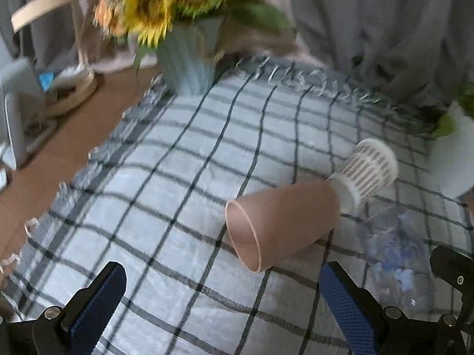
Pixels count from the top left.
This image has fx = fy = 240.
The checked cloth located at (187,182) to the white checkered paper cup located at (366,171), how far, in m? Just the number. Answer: 0.226
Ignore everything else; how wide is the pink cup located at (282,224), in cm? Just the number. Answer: 6.5
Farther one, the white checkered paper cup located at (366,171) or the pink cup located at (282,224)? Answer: white checkered paper cup
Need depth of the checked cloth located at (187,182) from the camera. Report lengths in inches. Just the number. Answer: 11.8
